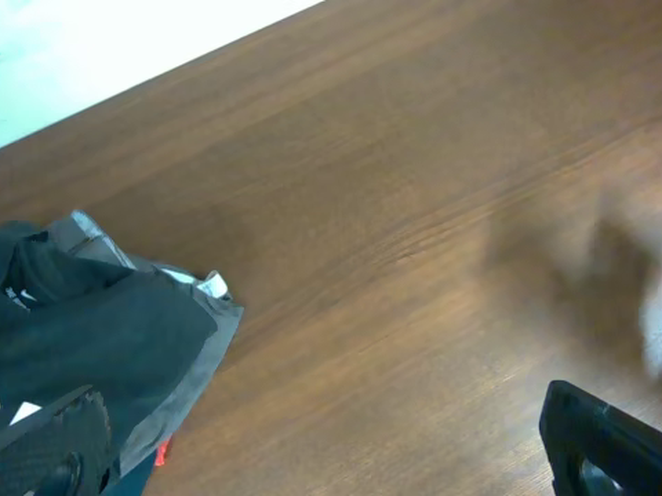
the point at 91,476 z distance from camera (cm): 9.0
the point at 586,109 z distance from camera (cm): 60.3
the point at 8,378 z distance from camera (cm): 37.5
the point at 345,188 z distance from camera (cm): 57.8
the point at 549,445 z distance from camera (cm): 9.3
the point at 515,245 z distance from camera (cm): 54.5
